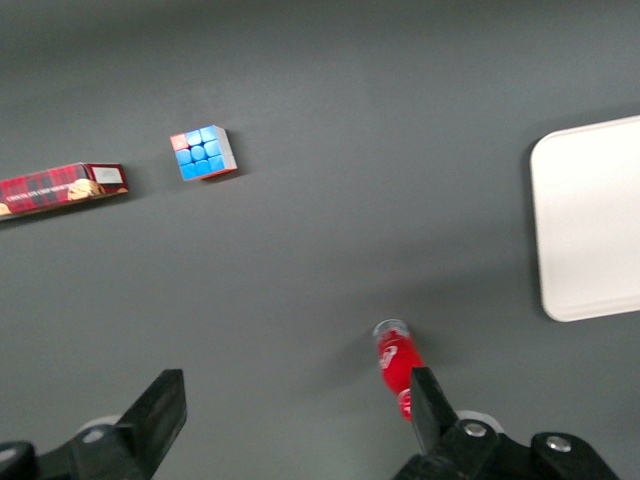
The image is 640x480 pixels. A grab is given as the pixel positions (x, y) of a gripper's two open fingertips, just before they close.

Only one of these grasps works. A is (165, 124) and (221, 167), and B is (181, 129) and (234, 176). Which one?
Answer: B

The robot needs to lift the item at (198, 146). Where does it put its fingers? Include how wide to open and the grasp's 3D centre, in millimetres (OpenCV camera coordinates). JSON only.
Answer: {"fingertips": [[193, 123], [219, 183]], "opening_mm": 82, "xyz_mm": [-151, -118, 501]}

